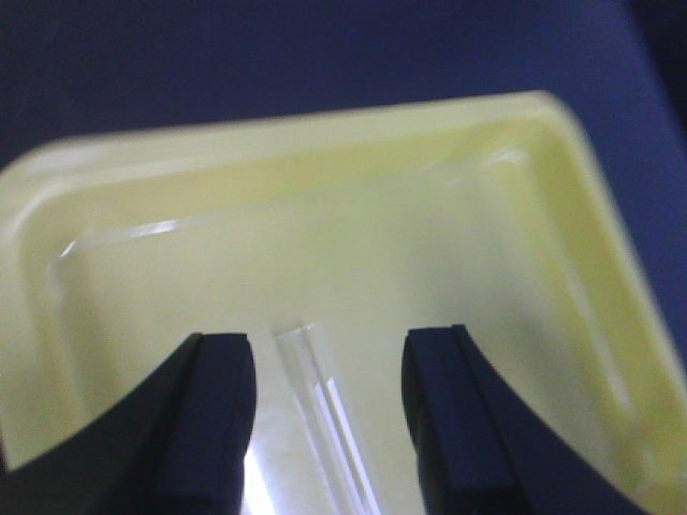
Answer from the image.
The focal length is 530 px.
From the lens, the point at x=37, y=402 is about 6 inches away.
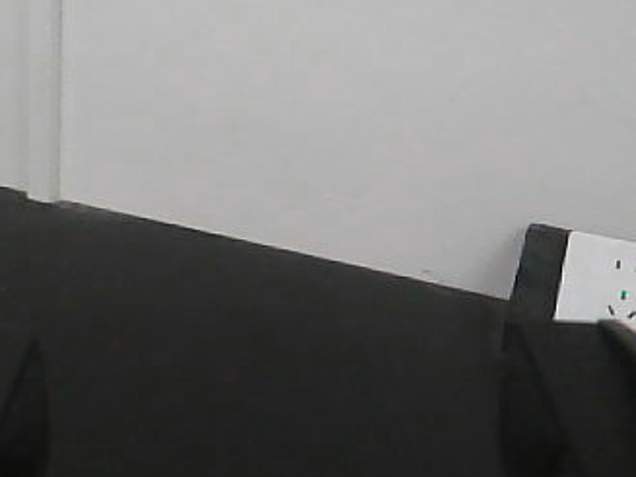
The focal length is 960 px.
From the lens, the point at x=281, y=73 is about 31 inches away.
